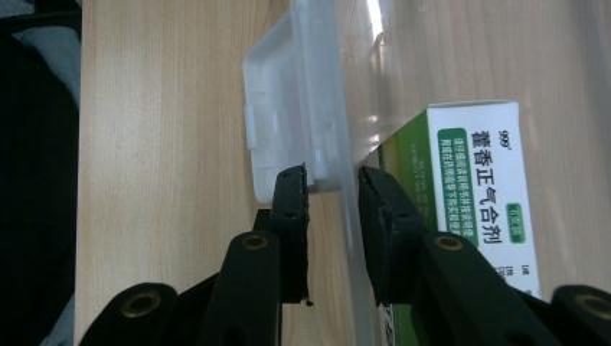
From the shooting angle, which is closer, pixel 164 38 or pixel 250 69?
pixel 250 69

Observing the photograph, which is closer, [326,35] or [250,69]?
[326,35]

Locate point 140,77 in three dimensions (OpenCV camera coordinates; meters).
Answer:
(-0.104, -0.060, 0.197)

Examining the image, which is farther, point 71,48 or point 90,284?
point 71,48

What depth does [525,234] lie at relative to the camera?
0.300 ft

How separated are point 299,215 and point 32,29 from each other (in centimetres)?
36.5

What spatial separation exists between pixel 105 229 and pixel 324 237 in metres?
0.13

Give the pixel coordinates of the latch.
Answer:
(250, 127)

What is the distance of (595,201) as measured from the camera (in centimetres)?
18.6

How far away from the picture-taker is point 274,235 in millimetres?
72

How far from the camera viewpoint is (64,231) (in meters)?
0.25

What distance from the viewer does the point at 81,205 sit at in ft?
0.62

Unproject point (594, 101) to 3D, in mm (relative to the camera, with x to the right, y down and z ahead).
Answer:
(179, -44, 193)

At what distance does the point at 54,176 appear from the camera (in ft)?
0.82

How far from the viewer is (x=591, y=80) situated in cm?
19.4

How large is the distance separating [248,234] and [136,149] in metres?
0.15

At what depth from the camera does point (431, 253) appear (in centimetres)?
6.5

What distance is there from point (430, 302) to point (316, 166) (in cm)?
4.1
